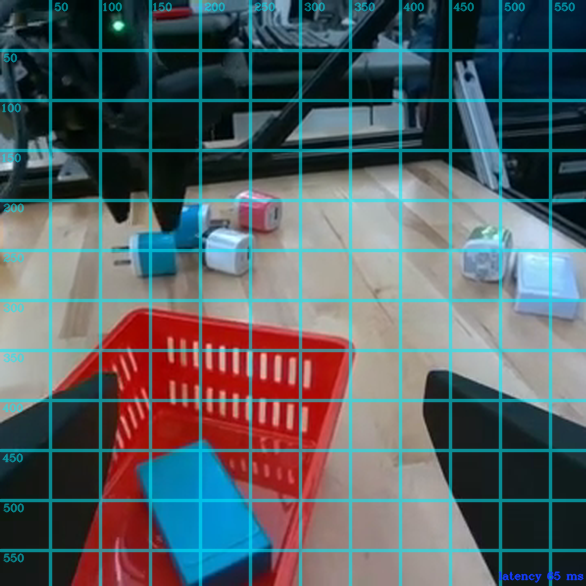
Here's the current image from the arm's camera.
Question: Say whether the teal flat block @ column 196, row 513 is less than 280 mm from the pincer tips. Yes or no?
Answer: yes

